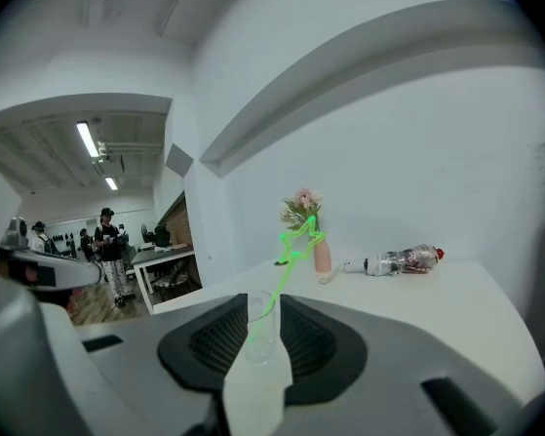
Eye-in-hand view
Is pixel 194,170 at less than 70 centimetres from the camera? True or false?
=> False
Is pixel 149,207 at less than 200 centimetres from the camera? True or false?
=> False
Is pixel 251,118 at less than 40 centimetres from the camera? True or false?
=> False
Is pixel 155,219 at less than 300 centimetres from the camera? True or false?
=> False
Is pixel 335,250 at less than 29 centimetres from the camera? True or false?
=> False
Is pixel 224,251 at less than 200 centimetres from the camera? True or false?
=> True
